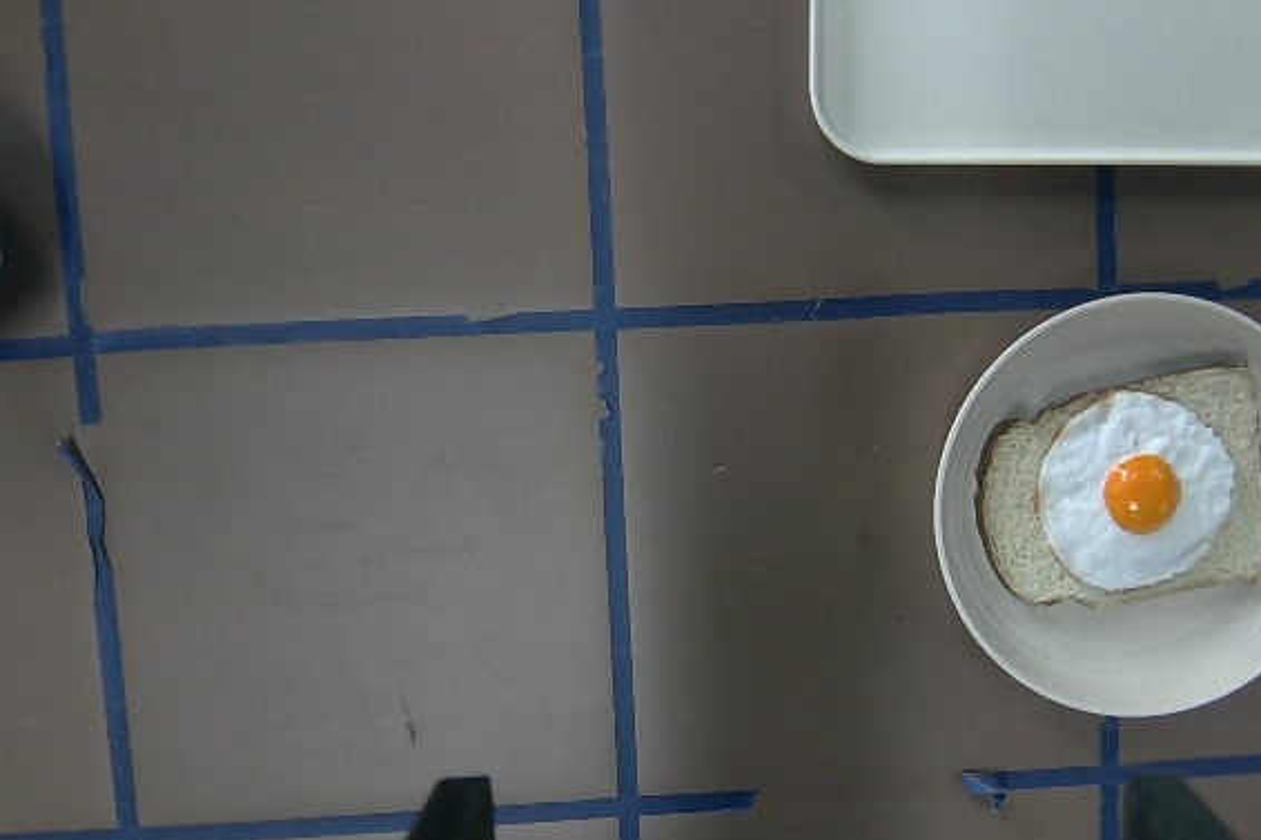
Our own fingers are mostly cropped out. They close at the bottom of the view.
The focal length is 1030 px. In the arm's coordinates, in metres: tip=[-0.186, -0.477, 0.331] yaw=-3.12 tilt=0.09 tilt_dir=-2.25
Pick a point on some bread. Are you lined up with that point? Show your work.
Bread: pixel (1219, 393)
Going straight down, the gripper lands at: (711, 520)
Offset right in the picture ≈ 0.238 m
Offset up in the picture ≈ 0.055 m
Picture right, in the arm's axes = (cos(yaw), sin(yaw)) = (cos(-3.12), sin(-3.12)) = (-1.000, -0.022)
Picture up, in the arm's axes = (-sin(yaw), cos(yaw)) = (0.022, -1.000)
Move = offset right · picture right + offset up · picture up = 0.238 · (-1.000, -0.022) + 0.055 · (0.022, -1.000) = (-0.237, -0.060) m
Goal = tip + move = (-0.186, -0.477) + (-0.237, -0.060) = (-0.423, -0.537) m
Length of the move = √((-0.237)² + (-0.060)²) = 0.244 m
Lined up (within 0.02 m)? 0.244 ≥ 0.02, so no
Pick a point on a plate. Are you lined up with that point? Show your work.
Plate: pixel (1161, 656)
Going straight down, the gripper lands at: (711, 520)
Offset right in the picture ≈ 0.217 m
Offset up in the picture ≈ -0.073 m
Picture right, in the arm's axes = (cos(yaw), sin(yaw)) = (cos(-3.12), sin(-3.12)) = (-1.000, -0.022)
Picture up, in the arm's axes = (-sin(yaw), cos(yaw)) = (0.022, -1.000)
Move = offset right · picture right + offset up · picture up = 0.217 · (-1.000, -0.022) + (-0.073) · (0.022, -1.000) = (-0.219, 0.068) m
Goal = tip + move = (-0.186, -0.477) + (-0.219, 0.068) = (-0.405, -0.409) m
Length of the move = √((-0.219)² + 0.068²) = 0.229 m
Lined up (within 0.02 m)? 0.229 ≥ 0.02, so no
